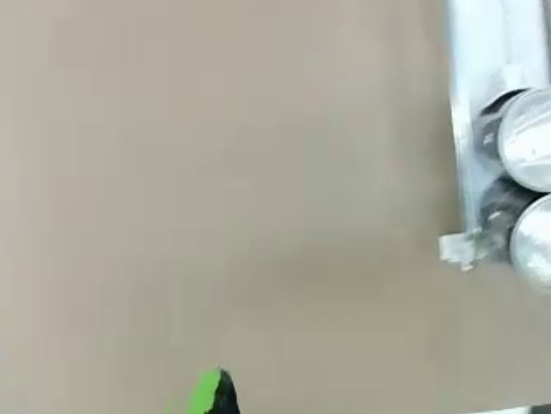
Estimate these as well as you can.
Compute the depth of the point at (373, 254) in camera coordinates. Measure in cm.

Somewhere near 42.3 cm.

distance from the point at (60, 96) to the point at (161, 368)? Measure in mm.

Straight line: 229 mm.

